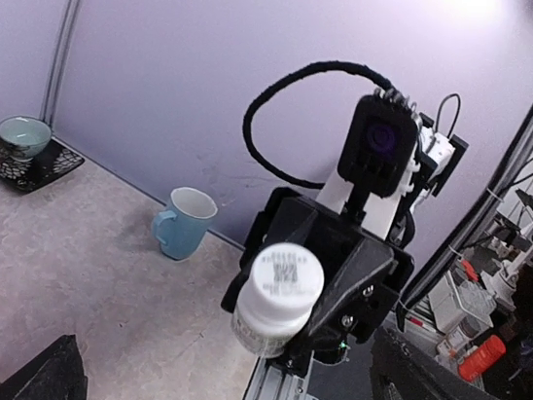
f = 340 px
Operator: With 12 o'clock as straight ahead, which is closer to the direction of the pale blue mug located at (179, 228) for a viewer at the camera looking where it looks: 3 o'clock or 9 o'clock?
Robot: 9 o'clock
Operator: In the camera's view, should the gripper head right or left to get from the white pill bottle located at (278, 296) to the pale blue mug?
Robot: left
